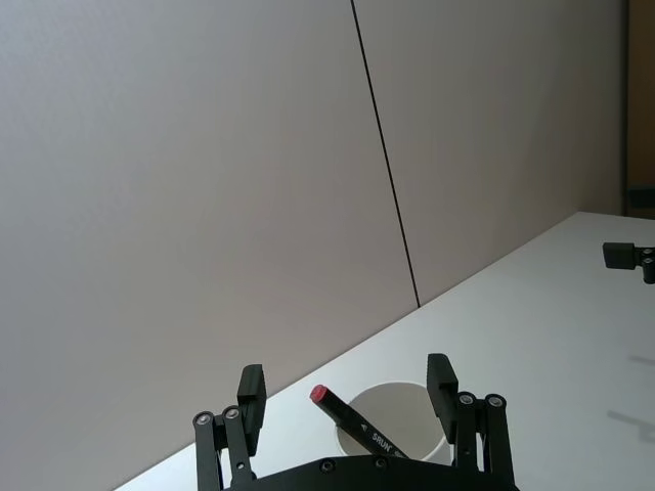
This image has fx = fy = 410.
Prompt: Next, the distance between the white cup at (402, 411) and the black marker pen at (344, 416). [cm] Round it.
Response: 6 centimetres

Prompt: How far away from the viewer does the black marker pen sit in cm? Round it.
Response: About 30 centimetres.

